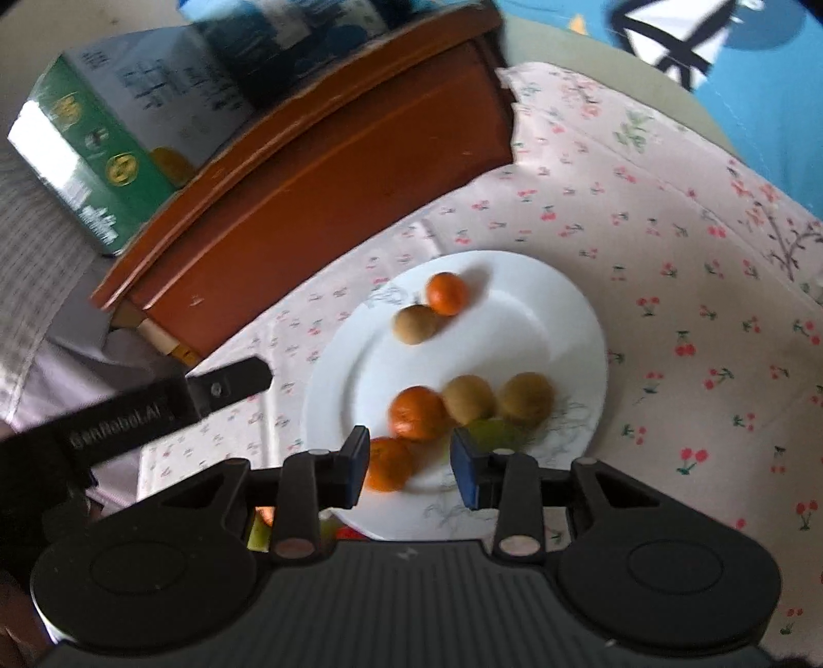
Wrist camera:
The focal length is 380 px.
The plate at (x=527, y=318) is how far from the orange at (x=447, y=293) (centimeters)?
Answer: Approx. 5.5cm.
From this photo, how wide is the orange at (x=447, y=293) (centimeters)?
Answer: Approx. 2.8cm.
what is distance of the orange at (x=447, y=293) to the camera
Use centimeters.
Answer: Approx. 24.8cm.
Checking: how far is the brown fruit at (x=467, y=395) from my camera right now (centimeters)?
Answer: Approx. 19.8cm.
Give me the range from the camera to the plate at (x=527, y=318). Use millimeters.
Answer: Approx. 231mm.
